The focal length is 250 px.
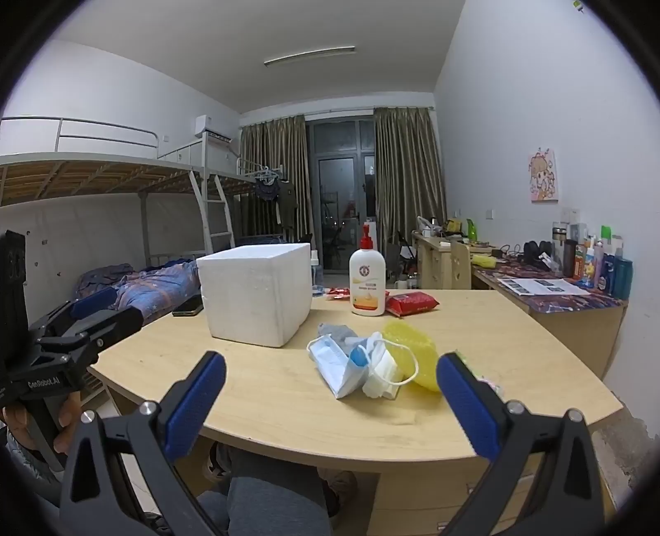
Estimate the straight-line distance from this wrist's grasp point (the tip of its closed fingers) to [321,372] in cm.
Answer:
21.4

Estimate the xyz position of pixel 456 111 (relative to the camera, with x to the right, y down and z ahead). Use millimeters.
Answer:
(1516, -2037, 2262)

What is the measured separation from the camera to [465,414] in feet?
0.251

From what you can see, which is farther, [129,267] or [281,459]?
[129,267]

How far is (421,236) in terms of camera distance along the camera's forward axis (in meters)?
2.674

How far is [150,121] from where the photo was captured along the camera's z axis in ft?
6.482

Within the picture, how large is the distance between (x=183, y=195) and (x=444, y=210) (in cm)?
369.8

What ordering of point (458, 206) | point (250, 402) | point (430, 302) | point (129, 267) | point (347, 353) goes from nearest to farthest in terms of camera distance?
point (250, 402) < point (347, 353) < point (430, 302) < point (129, 267) < point (458, 206)

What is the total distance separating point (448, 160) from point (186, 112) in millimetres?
3743

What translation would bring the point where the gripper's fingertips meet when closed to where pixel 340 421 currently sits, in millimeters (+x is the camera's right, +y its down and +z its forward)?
(11, 120, 123)

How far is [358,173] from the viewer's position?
381.3 cm

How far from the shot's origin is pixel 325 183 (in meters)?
3.954

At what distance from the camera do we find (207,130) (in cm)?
283.9

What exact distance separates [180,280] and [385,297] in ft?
4.915

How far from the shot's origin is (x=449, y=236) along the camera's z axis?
251.2 centimetres

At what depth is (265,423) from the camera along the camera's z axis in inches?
9.74

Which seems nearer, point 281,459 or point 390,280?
point 281,459

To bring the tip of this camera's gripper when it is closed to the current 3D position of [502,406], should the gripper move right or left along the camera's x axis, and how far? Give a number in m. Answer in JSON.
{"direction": "right", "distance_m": 0.058}

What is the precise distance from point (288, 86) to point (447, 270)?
11.637 ft

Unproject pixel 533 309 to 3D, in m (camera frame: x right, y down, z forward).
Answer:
(0.536, 0.077, 0.505)

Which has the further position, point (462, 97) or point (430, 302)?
point (462, 97)

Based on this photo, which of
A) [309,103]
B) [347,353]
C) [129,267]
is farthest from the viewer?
[309,103]

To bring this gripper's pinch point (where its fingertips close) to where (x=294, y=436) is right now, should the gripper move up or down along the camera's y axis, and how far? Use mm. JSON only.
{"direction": "down", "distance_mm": 128}

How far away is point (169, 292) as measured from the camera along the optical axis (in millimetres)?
1408

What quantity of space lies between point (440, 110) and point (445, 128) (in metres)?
0.408

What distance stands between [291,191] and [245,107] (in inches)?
76.39

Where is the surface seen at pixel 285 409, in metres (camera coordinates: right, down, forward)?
(-0.054, 0.154, 0.272)
